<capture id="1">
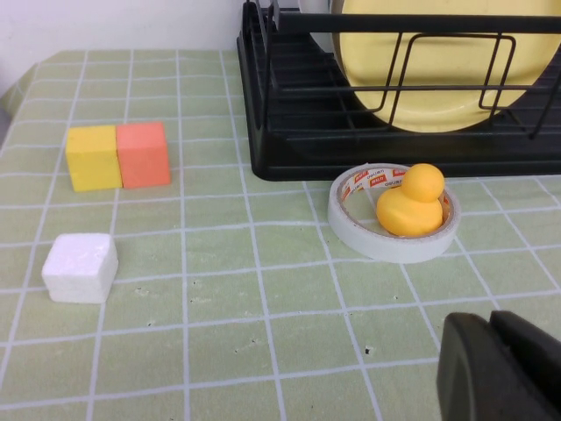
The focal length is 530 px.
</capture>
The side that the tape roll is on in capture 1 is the right.
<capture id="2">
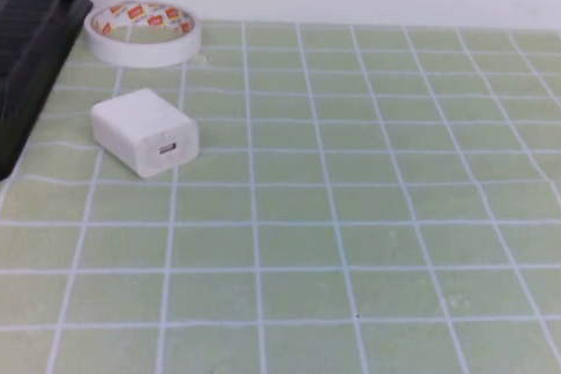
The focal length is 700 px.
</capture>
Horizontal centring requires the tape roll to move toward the right.
